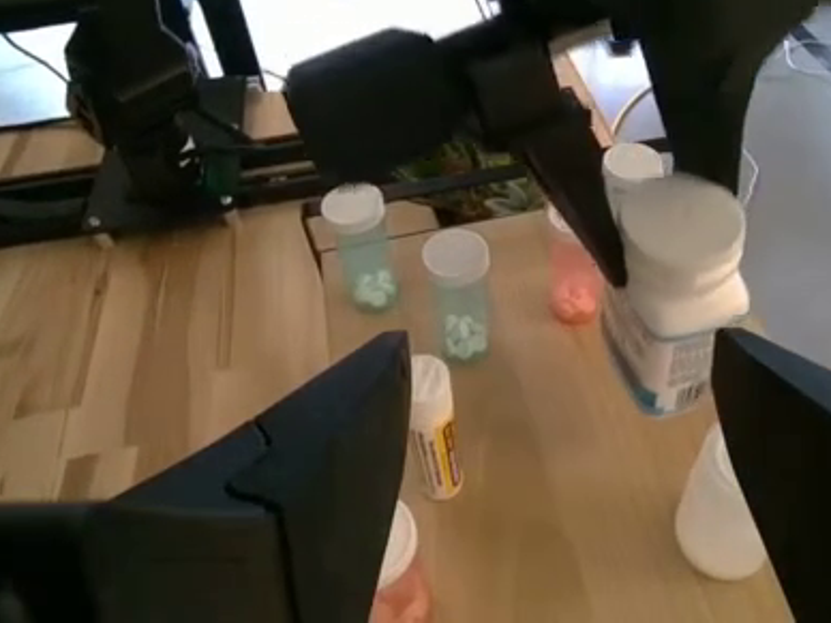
[request] What distance is there between the cap at x=352, y=204 and the white bottle at x=686, y=298? I need it in cm. Leave out the unit.
[reply] 15.3
[request] Does the width of the white bottle at x=686, y=298 exceed 9 cm? True or false?
[reply] False.
[request] Of the two, the cap at x=352, y=204 and the white bottle at x=686, y=298, which is closest to the camera?
[reply] white bottle
